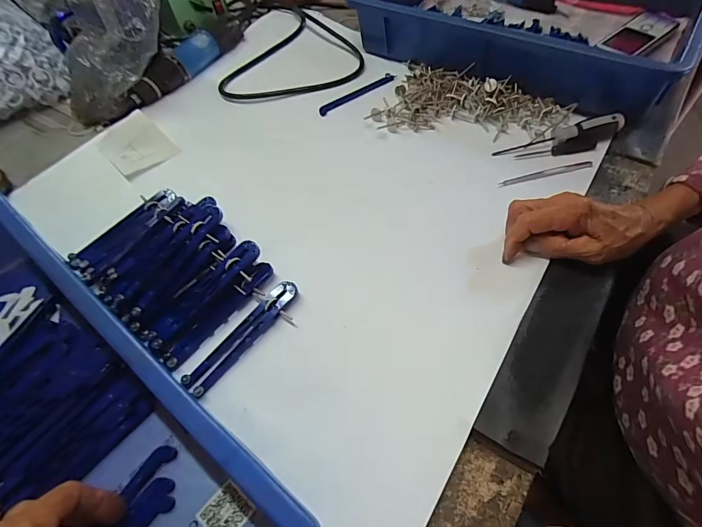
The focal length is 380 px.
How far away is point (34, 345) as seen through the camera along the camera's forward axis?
1.091 feet

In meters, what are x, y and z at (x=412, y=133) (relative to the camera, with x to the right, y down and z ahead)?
(0.080, -0.164, 0.483)

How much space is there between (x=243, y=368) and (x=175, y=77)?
48.5 cm

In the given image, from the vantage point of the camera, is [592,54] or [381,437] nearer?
[381,437]

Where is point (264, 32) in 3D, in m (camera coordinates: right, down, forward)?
(-0.144, -0.394, 0.685)

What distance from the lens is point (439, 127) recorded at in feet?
1.578

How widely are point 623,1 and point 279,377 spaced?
2.390ft

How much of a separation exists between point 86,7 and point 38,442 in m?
0.550

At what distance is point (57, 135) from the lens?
1.879 ft

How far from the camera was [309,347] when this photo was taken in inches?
12.78

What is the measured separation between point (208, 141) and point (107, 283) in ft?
0.743

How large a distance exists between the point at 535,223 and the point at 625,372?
145 millimetres

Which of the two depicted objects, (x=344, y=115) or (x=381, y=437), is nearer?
(x=381, y=437)

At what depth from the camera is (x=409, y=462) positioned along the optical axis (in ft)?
0.850

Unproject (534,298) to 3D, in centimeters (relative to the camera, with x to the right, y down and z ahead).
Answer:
(15.7, 3.0, 31.2)

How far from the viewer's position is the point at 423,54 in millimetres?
541

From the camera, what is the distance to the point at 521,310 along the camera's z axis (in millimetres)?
307

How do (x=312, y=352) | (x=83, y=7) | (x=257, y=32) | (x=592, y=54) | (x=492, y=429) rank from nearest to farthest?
(x=492, y=429)
(x=312, y=352)
(x=592, y=54)
(x=83, y=7)
(x=257, y=32)

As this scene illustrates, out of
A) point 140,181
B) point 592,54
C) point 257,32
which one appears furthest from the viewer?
point 257,32

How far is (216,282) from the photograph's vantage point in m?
0.351

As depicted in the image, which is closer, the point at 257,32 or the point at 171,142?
the point at 171,142

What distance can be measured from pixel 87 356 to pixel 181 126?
33.4cm

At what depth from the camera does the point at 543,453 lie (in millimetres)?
244
